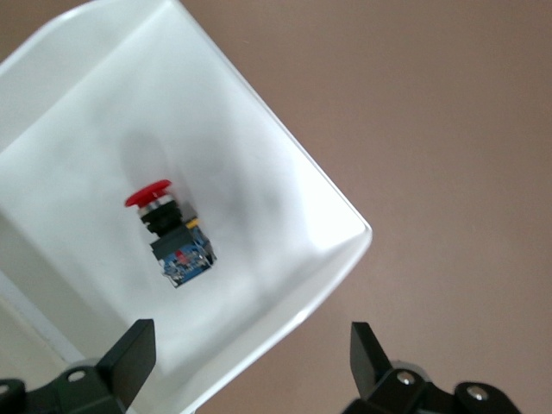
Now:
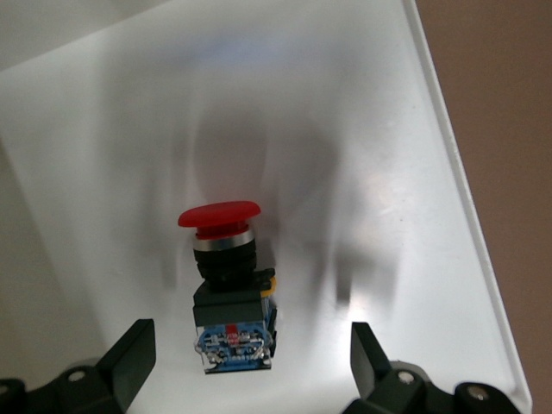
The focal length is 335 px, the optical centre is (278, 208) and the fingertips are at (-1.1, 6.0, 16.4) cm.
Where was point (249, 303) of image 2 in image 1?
[181, 234]
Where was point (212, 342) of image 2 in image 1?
[171, 266]
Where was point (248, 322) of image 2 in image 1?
[186, 245]
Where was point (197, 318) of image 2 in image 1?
[156, 256]
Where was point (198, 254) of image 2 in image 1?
[143, 219]
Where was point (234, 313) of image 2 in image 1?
[175, 243]
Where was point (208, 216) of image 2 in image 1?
[140, 195]
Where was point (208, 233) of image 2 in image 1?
[143, 204]
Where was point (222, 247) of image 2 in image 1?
[153, 208]
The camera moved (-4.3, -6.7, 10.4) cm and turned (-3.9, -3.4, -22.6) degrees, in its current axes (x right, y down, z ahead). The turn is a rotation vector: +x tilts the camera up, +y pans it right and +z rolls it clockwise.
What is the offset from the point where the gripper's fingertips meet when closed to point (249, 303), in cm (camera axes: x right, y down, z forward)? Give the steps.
Match in image 1: (181, 234)
Lens distortion: small
Corrected for the turn = (181, 234) rotated by (3.9, 3.4, 22.6) degrees = (204, 177)
Disparity in y = 177 - 303 = -126 px
Pixels from centre = 177 - 208 = -31 px
Depth = (focal length · move down - pixels from centre · move ahead) / disparity = (335 · (-6.7) - (-31) · 10.4) / (-126) = (-2244.5 - (-322.4)) / (-126) = -1922.1 / (-126) = 15.3 cm
Right of the camera = (x - centre x) · depth / focal length = (249 - 278) · 15.3 / 335 = -1.3 cm
Down from the camera = (y - centre y) · depth / focal length = (303 - 208) · 15.3 / 335 = 4.3 cm
From the fingertips = (right, down, depth) - fingertips = (-1.3, 4.3, 15.3) - (-1.1, 6.0, 16.4) = (-0.2, -1.7, -1.1) cm
Between the fingers? maybe
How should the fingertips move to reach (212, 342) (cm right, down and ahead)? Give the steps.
Match in image 1: (171, 266)
Lens distortion: small
Corrected for the turn = (171, 266) rotated by (3.9, 3.4, 22.6) degrees = (183, 202)
Disparity in y = 202 - 342 = -140 px
Pixels from centre = 202 - 208 = -6 px
Depth = (focal length · move down - pixels from centre · move ahead) / disparity = (335 · (-6.7) - (-6) · 10.4) / (-140) = (-2244.5 - (-62.4)) / (-140) = -2182.1 / (-140) = 15.6 cm
Right of the camera = (x - centre x) · depth / focal length = (212 - 278) · 15.6 / 335 = -3.1 cm
Down from the camera = (y - centre y) · depth / focal length = (342 - 208) · 15.6 / 335 = 6.2 cm
From the fingertips = (right, down, depth) - fingertips = (-3.1, 6.2, 15.6) - (-1.1, 6.0, 16.4) = (-2.0, 0.2, -0.8) cm
Between the fingers? yes
